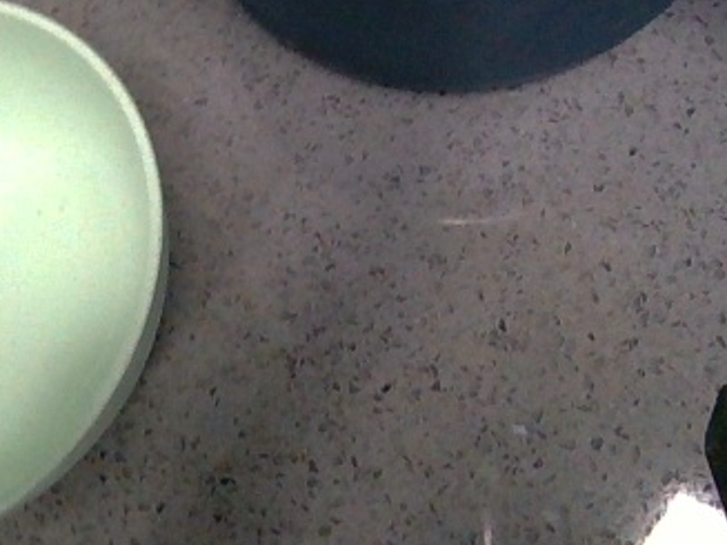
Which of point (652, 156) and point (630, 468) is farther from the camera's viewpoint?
point (652, 156)

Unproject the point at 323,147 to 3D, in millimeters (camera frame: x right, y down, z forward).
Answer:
(-12, -35, 250)

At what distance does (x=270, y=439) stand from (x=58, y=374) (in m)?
0.06

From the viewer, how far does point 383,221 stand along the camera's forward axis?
242 millimetres

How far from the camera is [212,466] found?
226mm

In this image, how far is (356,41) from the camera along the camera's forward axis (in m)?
0.23

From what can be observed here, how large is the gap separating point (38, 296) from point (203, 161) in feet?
0.20

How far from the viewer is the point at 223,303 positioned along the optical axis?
0.24 meters

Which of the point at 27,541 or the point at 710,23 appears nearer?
the point at 27,541

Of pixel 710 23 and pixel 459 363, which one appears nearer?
pixel 459 363

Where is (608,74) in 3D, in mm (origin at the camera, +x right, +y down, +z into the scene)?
(67, -55, 251)

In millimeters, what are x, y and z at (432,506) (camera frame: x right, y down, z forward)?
(16, 56, 220)

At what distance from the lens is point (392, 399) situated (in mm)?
228

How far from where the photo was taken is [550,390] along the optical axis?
8.92 inches

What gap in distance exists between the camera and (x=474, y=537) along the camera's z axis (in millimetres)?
218

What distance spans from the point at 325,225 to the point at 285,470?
0.215 ft

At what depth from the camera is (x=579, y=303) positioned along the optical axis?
23.3 centimetres

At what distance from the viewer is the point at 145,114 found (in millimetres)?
257

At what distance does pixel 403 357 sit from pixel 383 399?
0.039 ft

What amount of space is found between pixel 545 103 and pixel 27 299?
6.02 inches

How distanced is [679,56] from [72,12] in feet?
0.60
